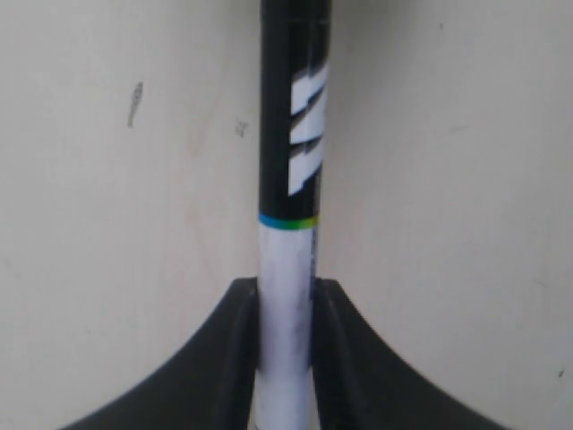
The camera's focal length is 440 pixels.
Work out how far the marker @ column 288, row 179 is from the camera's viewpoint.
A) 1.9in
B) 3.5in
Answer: B
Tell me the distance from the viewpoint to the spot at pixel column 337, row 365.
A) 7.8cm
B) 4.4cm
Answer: A
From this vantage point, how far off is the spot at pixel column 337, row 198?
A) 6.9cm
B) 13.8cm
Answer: B
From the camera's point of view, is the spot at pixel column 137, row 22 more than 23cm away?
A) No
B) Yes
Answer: A
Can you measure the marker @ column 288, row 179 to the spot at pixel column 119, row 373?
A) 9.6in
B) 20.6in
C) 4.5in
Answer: C
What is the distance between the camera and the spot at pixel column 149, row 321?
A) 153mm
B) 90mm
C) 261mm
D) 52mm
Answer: A
